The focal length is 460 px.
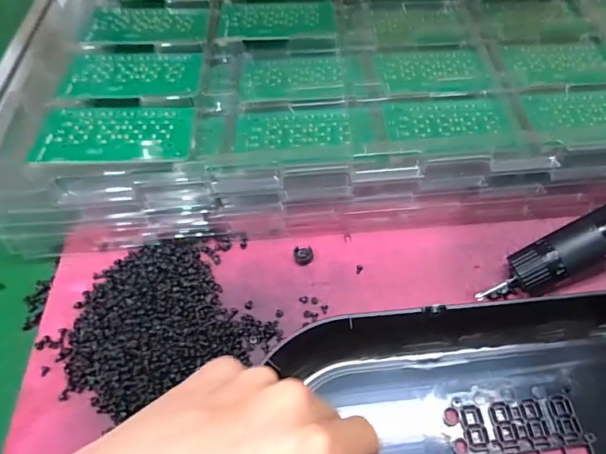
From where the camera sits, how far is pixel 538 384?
0.29 meters

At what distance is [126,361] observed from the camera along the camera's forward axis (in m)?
0.31

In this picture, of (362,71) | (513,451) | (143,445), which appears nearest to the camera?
(143,445)

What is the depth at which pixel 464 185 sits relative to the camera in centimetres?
33.7

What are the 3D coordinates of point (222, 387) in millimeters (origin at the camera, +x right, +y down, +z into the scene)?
(-33, 68, 204)

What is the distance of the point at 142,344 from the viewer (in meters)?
0.32

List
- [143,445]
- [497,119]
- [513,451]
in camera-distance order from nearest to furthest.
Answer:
1. [143,445]
2. [513,451]
3. [497,119]

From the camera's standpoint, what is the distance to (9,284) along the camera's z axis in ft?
1.23

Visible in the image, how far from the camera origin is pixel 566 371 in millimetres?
293

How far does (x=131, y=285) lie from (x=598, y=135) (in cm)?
36.1

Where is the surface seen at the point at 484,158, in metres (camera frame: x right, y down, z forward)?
(0.129, -0.048, 0.311)

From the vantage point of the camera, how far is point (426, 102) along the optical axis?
0.37 meters

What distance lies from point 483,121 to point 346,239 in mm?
145

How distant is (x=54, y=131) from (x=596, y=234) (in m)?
0.39

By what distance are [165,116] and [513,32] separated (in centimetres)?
32.4

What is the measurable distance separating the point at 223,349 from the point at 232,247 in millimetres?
84

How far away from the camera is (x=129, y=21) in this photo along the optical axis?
1.401ft

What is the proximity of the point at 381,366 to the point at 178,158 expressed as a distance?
20.0 cm

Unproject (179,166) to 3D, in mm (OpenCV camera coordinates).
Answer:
(-85, -43, 333)

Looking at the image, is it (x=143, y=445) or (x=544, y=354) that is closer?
(x=143, y=445)

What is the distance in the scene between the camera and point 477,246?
0.35m

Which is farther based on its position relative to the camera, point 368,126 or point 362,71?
point 362,71

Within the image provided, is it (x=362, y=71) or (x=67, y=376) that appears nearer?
(x=67, y=376)
